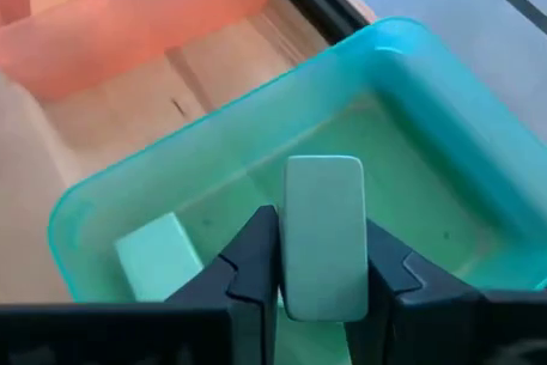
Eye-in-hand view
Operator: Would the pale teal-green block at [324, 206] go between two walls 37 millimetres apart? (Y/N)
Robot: Y
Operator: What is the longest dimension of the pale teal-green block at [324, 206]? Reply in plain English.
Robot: Taking its longest dimension, the pale teal-green block at [324, 206] measures about 31 millimetres.
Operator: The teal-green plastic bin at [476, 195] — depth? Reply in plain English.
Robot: Relative to the camera, the teal-green plastic bin at [476, 195] sits at a depth of 209 millimetres.
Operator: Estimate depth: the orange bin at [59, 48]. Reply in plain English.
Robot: The distance between the lens and the orange bin at [59, 48] is 196 millimetres.
